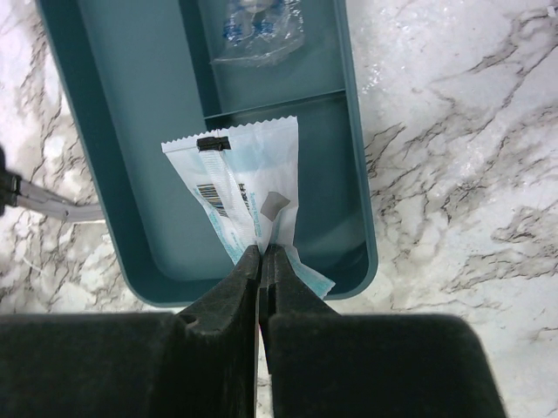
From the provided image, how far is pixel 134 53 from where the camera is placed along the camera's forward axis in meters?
0.202

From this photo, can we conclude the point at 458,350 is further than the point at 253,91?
No

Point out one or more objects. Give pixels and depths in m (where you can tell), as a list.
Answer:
- tray [123,157]: 0.224 m
- small clear packet [257,26]
- white-and-blue sachet [248,186]: 0.128 m

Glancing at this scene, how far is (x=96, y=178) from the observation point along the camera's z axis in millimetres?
200

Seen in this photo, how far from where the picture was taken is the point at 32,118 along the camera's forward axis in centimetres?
23.0

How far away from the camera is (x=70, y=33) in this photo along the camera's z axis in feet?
0.632

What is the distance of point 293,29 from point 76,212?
19.2cm

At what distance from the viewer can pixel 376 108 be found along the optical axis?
0.595 feet

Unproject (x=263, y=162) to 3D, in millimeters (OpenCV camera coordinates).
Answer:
(-6, -17, 125)

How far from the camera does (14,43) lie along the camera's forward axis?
0.714 ft

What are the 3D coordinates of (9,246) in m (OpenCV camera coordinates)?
(-0.215, 0.028, 0.269)

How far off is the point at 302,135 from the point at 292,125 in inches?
2.76

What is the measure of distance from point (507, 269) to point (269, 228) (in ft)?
0.470

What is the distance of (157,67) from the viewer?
0.201 meters

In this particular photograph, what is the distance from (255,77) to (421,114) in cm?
9.2

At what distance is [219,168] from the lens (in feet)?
0.419

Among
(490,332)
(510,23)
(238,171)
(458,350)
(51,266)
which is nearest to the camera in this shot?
(458,350)

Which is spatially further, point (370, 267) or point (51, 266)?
point (51, 266)
